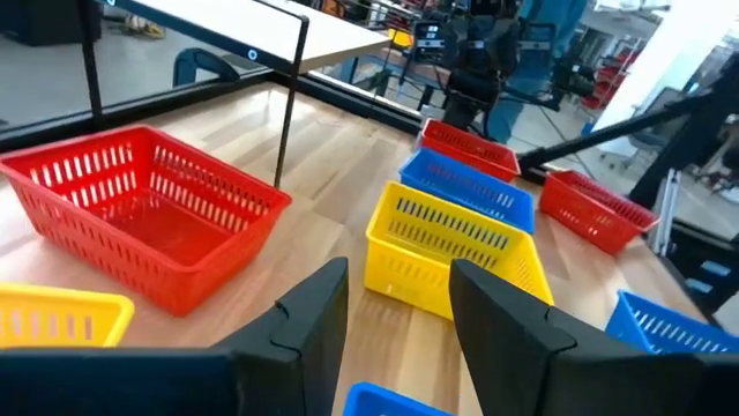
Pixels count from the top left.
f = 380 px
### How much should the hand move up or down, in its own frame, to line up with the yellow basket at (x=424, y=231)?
down 3.8 inches

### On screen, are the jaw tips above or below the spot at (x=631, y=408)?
above

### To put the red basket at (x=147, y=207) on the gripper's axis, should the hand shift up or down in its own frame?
down

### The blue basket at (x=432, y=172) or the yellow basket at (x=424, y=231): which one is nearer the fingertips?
the yellow basket

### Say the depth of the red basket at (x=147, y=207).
around 12.4 inches

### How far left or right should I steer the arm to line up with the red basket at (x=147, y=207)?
left 7.9 inches

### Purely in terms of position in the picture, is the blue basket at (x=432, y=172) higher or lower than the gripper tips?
higher

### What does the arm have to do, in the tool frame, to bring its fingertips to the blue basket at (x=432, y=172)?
right 2.7 inches, then down 2.6 inches, then forward 15.3 inches

